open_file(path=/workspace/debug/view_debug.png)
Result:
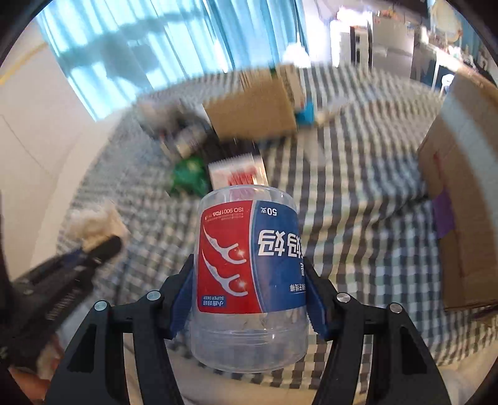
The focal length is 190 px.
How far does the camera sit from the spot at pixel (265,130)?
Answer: 0.228 m.
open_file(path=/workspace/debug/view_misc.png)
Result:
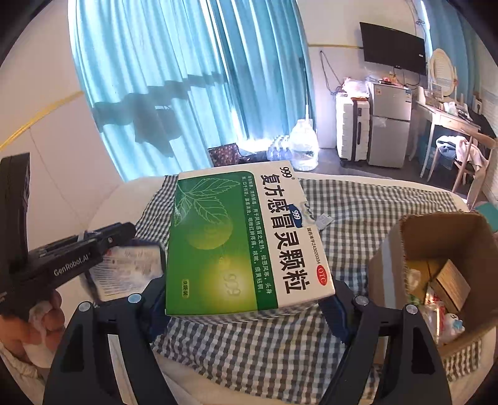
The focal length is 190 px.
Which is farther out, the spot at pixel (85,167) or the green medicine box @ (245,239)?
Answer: The spot at pixel (85,167).
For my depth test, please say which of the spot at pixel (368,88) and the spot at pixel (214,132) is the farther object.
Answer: The spot at pixel (214,132).
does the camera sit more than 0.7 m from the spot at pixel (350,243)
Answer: No.
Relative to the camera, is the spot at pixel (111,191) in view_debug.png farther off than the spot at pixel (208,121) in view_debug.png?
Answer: Yes.
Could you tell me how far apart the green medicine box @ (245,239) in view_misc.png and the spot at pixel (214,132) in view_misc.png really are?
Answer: 1.930 m.
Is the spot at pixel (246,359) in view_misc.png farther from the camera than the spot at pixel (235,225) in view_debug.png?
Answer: Yes.
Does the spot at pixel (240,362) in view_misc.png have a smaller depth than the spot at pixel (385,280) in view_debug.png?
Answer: No.
